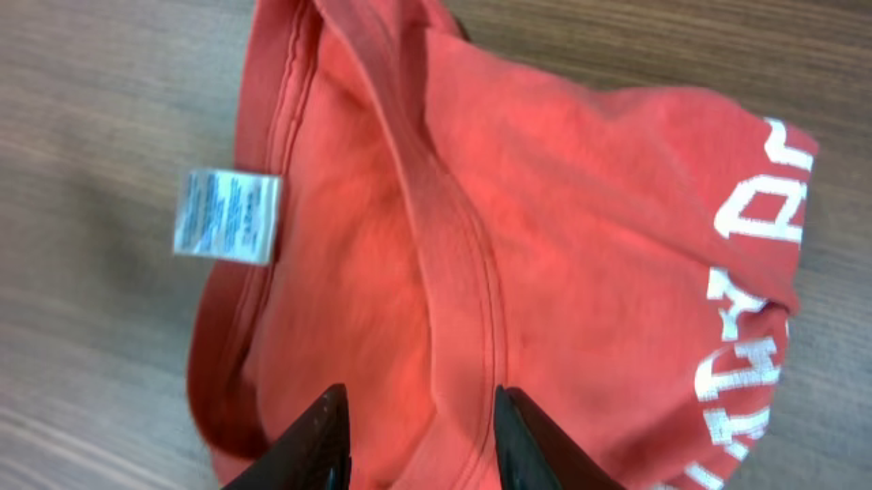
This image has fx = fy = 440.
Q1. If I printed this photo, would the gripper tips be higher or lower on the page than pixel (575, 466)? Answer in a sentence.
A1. In the photo, the gripper tips appear higher than pixel (575, 466).

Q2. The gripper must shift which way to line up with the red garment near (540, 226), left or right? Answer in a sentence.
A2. Aligning the TCP with the red garment near (540, 226) requires a shift to the right.

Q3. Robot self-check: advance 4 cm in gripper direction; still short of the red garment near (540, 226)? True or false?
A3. True

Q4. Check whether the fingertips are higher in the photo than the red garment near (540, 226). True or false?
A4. False.

